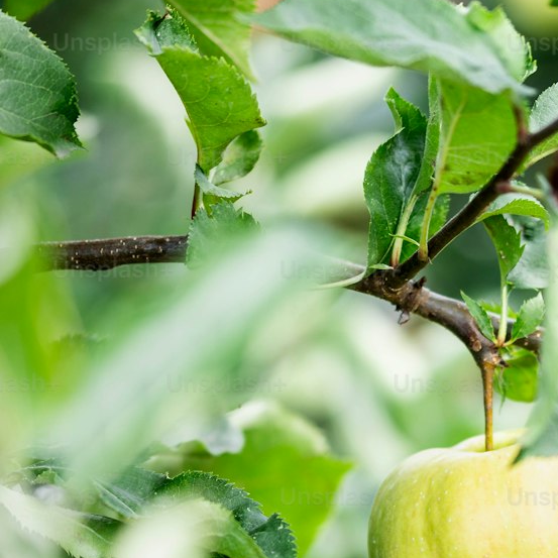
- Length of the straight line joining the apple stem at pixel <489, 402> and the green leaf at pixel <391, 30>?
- 0.144 m
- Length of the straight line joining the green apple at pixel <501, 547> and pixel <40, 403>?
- 0.196 m
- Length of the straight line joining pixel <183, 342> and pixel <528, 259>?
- 0.199 m
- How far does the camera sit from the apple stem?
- 0.596 m
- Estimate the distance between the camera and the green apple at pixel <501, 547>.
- 0.585 m
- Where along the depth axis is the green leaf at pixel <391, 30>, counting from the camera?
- 0.476 m
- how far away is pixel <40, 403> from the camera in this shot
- 0.413 m
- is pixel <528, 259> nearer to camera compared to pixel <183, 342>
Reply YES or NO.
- NO
